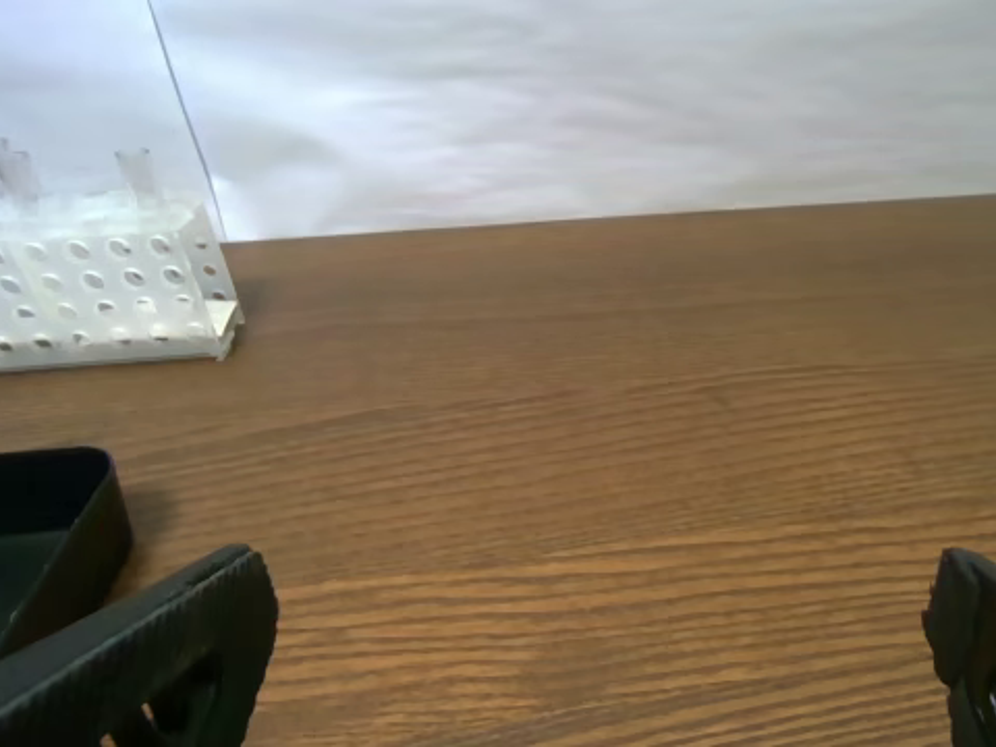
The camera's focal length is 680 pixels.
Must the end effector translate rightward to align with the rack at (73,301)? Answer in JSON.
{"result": false}
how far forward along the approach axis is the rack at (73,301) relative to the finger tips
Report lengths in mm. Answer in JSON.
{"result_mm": 263}
